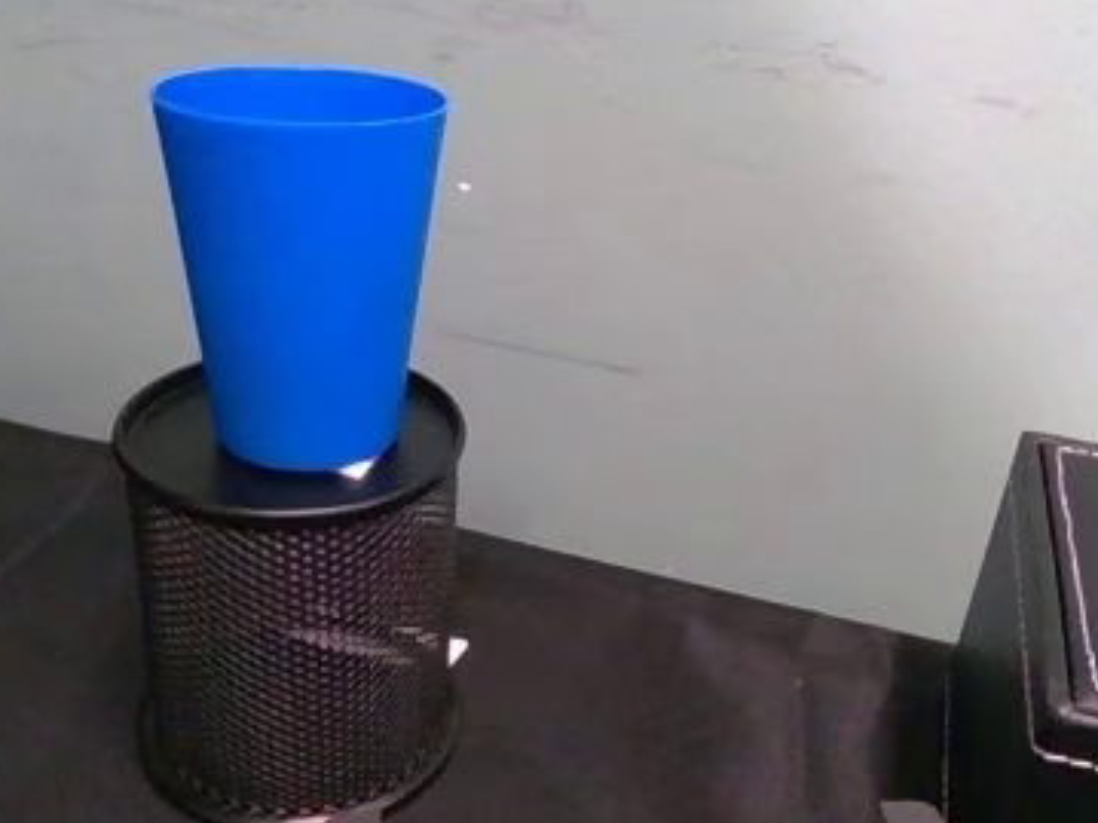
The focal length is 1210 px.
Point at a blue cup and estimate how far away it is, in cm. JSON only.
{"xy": [295, 166], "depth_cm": 23.5}
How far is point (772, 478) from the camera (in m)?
0.686
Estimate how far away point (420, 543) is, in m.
0.282
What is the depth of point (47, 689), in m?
0.347
